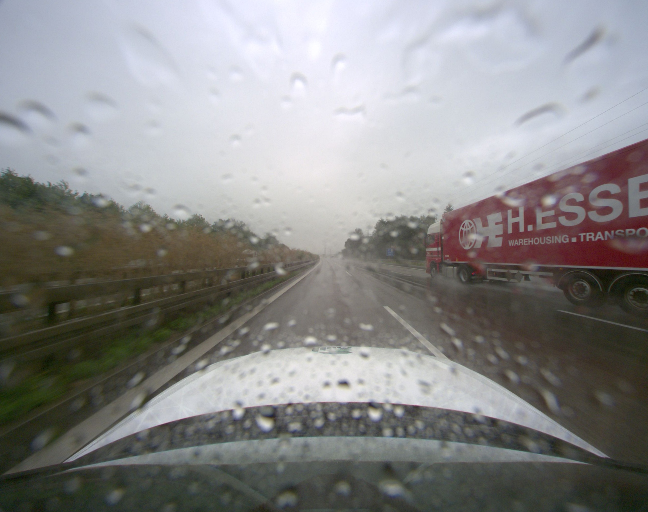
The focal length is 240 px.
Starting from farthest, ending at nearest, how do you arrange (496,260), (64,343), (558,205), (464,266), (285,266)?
(285,266)
(464,266)
(496,260)
(558,205)
(64,343)

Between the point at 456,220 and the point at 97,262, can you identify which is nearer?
the point at 97,262

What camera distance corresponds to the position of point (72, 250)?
3.94m

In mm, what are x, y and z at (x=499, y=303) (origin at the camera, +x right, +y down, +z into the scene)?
(7590, 2123, 10766)

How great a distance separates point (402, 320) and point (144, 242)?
623 cm

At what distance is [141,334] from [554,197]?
36.7ft

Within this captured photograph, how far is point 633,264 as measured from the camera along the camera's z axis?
18.6 ft

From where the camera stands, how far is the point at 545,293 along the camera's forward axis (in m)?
7.94

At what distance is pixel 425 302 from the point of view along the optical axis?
7.56m

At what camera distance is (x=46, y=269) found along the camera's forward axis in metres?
3.39

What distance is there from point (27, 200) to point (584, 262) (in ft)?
143

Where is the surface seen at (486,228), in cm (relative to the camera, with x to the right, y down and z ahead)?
(705, -116, 1085)

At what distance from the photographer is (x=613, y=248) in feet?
19.8

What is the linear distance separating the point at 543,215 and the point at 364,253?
184ft

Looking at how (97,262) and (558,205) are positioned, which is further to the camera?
(558,205)

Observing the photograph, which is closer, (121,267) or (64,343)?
(64,343)

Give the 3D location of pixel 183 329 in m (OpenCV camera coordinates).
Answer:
(-2.88, 1.47, 4.80)

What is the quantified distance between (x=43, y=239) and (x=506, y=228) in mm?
12703

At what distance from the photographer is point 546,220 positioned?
25.9 feet

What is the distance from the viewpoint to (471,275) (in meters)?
11.7

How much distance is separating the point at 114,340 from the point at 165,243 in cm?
231

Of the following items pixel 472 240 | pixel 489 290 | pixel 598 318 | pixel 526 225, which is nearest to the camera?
pixel 598 318

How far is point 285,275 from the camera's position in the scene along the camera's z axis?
15281mm
